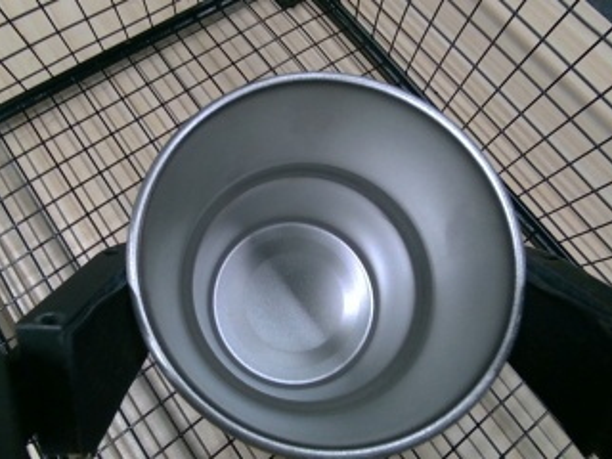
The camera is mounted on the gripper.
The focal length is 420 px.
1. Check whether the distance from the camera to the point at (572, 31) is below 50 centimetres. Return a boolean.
true
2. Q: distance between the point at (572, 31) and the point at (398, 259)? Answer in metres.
approx. 0.195 metres
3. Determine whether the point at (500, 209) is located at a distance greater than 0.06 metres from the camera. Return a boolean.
true
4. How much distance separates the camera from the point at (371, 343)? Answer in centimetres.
approx. 10.8 centimetres
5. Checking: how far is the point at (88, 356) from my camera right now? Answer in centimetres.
approx. 6.1 centimetres
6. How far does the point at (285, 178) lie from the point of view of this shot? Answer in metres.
approx. 0.103 metres
